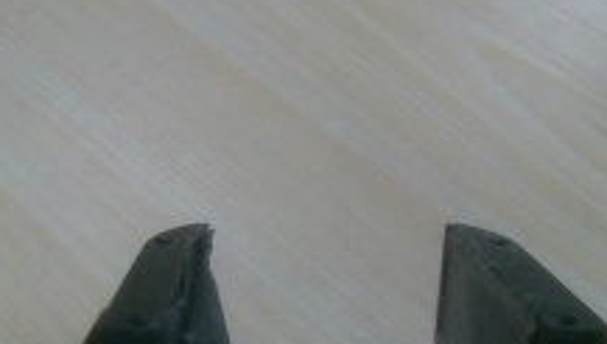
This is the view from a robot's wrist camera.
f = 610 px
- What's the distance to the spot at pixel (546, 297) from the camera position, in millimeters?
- It's 78 mm away.
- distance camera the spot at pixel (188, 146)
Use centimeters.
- It's about 18.9 cm away.
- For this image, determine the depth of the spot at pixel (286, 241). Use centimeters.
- Close to 17.7 cm.
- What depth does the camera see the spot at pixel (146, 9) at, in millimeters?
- Around 214 mm.
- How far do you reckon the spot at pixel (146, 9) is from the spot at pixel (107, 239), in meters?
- roughly 0.087 m
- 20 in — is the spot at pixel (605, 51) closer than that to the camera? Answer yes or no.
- Yes.
